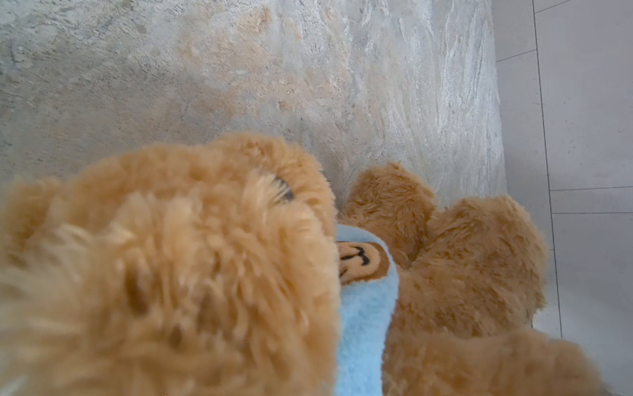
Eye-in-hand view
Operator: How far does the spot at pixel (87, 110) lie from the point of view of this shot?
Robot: 14.2 cm.
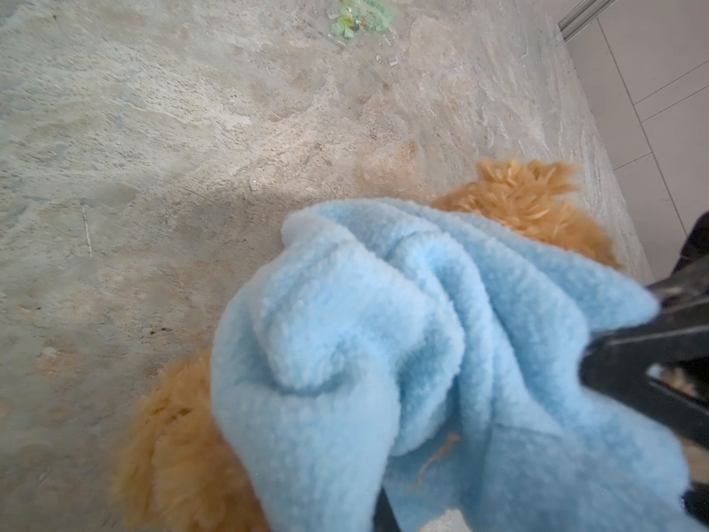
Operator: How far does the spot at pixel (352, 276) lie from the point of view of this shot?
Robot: 6.2 cm.
